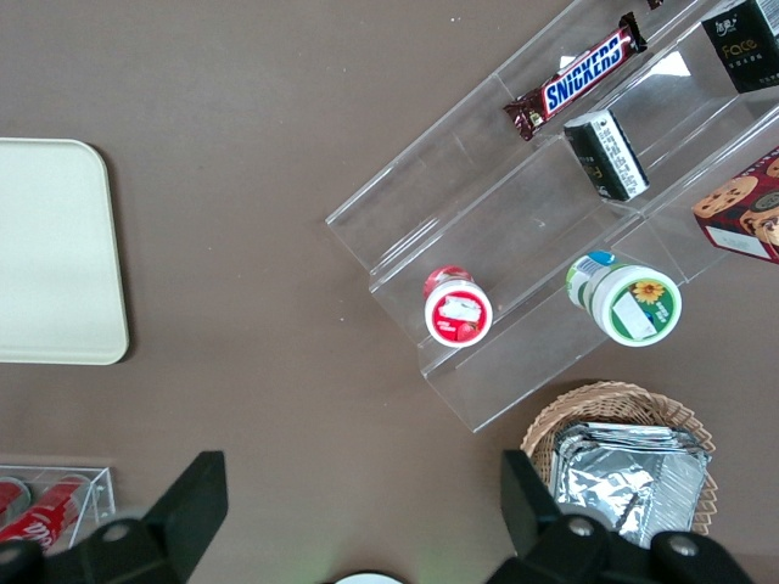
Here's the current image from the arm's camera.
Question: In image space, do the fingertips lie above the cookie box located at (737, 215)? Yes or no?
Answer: no

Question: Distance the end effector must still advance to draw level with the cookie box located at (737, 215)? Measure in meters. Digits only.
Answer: 0.187

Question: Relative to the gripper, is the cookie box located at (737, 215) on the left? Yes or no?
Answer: no

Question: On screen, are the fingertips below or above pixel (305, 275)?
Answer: below

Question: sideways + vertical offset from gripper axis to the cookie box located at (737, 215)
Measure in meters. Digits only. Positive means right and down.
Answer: (0.250, -0.085)

